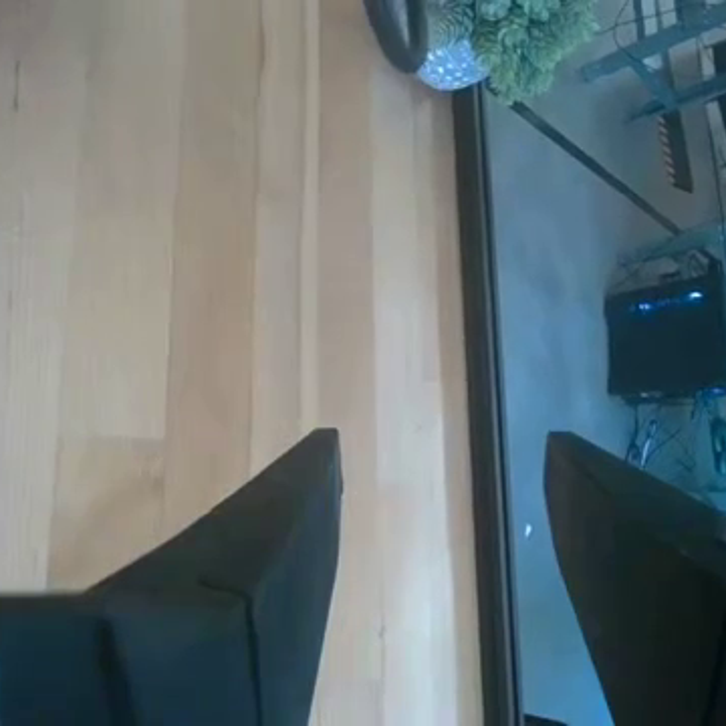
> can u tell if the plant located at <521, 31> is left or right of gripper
Right
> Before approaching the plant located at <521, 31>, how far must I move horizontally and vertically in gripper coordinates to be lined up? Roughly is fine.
Right 0.07 m / up 0.11 m
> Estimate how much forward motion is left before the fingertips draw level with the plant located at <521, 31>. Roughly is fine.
Approx. 0.37 m
